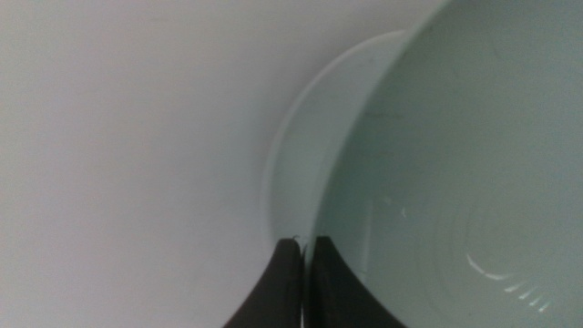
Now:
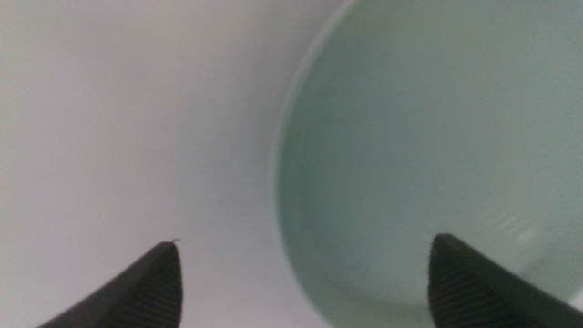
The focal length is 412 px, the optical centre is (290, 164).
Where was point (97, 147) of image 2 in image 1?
[157, 148]
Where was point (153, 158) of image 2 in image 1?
[195, 160]
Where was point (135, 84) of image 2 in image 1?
[189, 106]
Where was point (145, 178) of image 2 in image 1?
[187, 173]
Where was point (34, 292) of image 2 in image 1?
[93, 254]
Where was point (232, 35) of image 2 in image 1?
[258, 80]
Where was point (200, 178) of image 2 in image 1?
[226, 177]
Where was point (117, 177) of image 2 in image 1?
[167, 171]
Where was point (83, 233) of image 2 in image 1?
[137, 211]
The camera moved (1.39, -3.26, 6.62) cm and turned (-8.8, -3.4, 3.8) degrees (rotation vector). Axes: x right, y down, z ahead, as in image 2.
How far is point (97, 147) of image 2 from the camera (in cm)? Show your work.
Same point in image 1: (157, 148)
Lens distortion: small
Without the rotation = (157, 148) rotated by (8.8, 3.4, -3.8) degrees = (179, 93)
Parallax in x = 179 - 97 = 82 px
Pixels from centre = 179 - 290 = -111 px
Depth = (focal length * move right - pixels from centre * move ahead) / parallax = (412 * 1.39 - (-111) * 6.62) / 82 = (572.68 - (-734.82)) / 82 = 1307.5 / 82 = 15.9 cm
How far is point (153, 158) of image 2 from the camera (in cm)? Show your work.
Same point in image 1: (195, 160)
Lens distortion: small
Without the rotation = (195, 160) rotated by (8.8, 3.4, -3.8) degrees = (217, 102)
Parallax in x = 217 - 153 = 64 px
Pixels from centre = 217 - 290 = -73 px
Depth = (focal length * move right - pixels from centre * move ahead) / parallax = (412 * 1.39 - (-73) * 6.62) / 64 = (572.68 - (-483.26)) / 64 = 1055.94 / 64 = 16.5 cm
